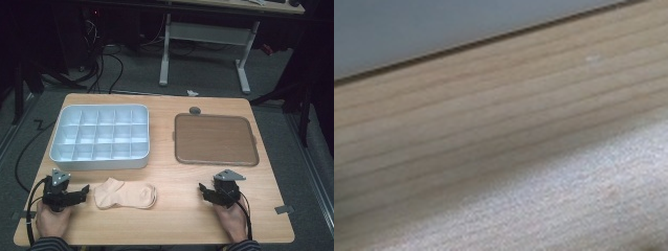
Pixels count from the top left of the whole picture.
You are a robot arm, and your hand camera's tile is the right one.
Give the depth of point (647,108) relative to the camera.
About 127 millimetres.
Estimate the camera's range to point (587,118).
About 123 millimetres.
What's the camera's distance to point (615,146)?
About 119 millimetres.
